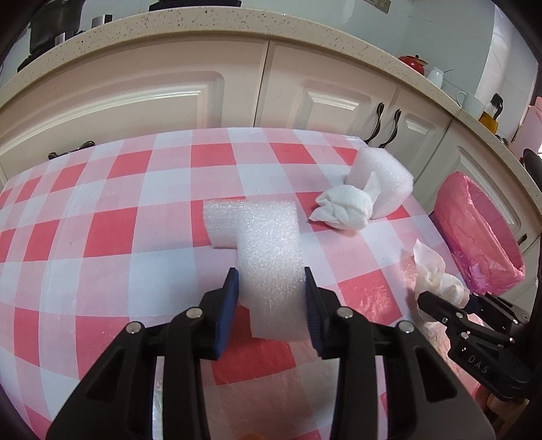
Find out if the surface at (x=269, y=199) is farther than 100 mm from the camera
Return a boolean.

true

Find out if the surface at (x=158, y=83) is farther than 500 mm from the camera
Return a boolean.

false

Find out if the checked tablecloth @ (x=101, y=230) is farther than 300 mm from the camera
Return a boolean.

false

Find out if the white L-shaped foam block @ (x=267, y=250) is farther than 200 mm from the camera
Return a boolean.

false

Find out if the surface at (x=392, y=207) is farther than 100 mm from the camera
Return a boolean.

true

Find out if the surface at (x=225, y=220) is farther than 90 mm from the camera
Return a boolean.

true

